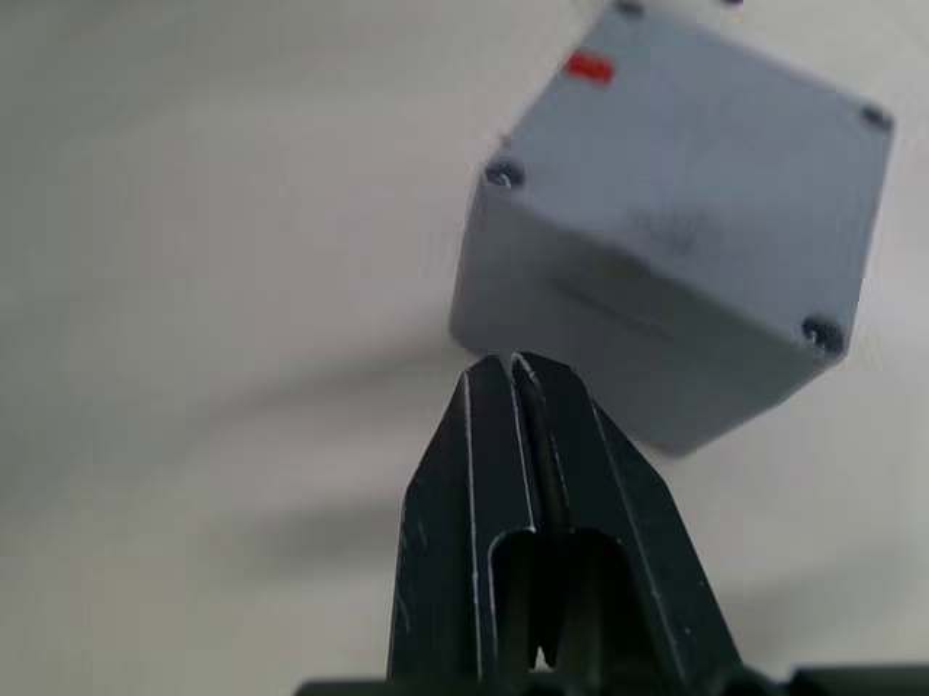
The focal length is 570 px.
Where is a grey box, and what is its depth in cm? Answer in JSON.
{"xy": [675, 209], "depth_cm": 9.9}
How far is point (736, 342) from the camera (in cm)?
9.7
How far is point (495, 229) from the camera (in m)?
0.102
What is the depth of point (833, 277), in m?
0.098
